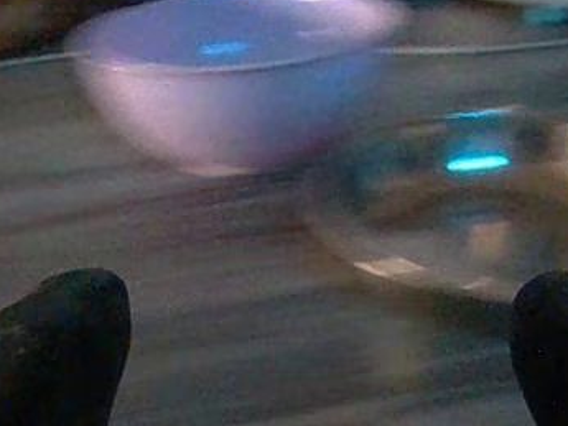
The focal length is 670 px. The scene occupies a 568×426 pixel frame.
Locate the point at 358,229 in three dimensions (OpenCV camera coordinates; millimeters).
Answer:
(26, 6, 236)

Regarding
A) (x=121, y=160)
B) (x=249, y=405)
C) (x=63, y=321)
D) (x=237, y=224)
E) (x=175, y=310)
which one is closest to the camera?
(x=63, y=321)

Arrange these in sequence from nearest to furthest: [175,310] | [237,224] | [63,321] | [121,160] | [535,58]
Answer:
[63,321] → [175,310] → [237,224] → [121,160] → [535,58]

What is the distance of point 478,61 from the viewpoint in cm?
42.8

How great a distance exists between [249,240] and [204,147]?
0.05 meters

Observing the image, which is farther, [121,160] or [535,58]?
[535,58]

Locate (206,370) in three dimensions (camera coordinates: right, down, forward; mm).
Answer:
(-23, 48, 202)

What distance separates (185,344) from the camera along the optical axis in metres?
0.21

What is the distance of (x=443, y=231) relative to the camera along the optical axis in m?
0.24

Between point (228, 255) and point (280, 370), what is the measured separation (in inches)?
2.56

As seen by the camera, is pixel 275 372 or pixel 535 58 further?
pixel 535 58

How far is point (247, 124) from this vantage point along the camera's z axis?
0.27 m

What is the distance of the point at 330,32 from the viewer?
0.34 meters

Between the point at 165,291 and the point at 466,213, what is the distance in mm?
115

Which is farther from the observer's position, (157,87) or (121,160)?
(121,160)

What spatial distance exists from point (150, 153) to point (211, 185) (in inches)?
2.01

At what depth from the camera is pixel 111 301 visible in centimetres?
9.4

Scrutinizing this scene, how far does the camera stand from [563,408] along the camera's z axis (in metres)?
0.08

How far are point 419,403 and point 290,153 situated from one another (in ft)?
0.43

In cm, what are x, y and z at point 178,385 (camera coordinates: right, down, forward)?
(-3.1, 5.2, 19.7)

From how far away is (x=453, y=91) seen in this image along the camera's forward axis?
1.258 feet

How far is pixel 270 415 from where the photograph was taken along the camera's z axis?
0.19 m

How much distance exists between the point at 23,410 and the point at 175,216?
8.67 inches
